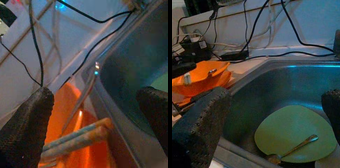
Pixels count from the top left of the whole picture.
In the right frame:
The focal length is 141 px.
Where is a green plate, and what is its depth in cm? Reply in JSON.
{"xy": [294, 133], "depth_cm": 41.5}
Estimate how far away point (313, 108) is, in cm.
49.5
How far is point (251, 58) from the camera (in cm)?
63.4
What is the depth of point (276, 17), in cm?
52.0
